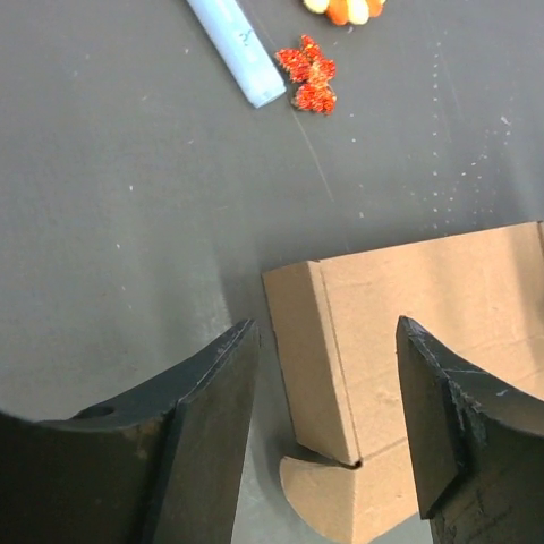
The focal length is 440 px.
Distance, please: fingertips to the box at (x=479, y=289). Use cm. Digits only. 13.4
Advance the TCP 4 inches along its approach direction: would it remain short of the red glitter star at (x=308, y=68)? yes
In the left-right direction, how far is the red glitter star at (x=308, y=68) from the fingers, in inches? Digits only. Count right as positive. -0.4
